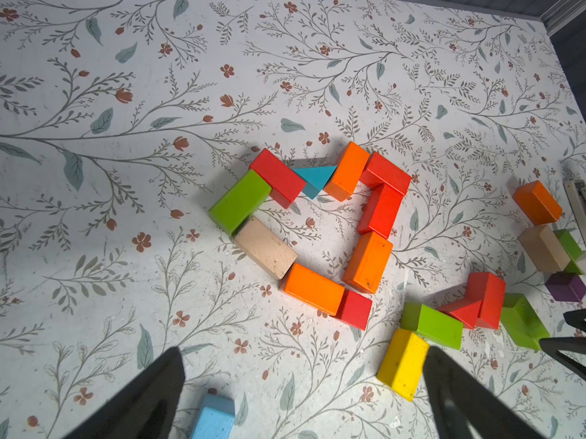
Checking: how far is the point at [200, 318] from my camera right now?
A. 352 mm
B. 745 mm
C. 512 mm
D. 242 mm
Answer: D. 242 mm
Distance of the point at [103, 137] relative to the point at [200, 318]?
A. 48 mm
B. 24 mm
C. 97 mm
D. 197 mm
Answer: D. 197 mm
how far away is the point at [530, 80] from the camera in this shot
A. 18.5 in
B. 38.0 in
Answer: A. 18.5 in
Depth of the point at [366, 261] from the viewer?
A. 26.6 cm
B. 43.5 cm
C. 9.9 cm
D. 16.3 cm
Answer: A. 26.6 cm
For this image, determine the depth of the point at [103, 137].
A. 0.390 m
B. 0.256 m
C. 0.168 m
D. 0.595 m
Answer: B. 0.256 m
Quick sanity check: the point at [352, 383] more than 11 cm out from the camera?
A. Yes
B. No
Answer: A. Yes
